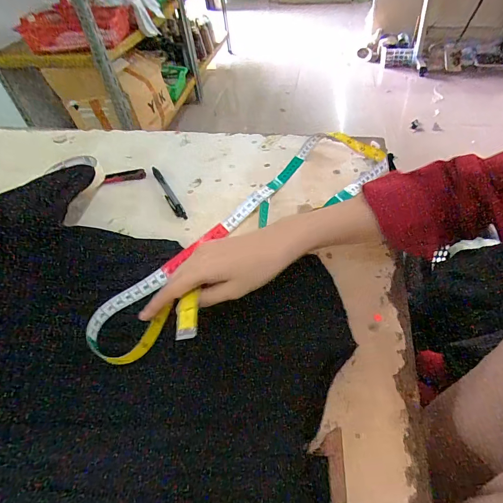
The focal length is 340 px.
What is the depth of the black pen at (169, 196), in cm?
50.5
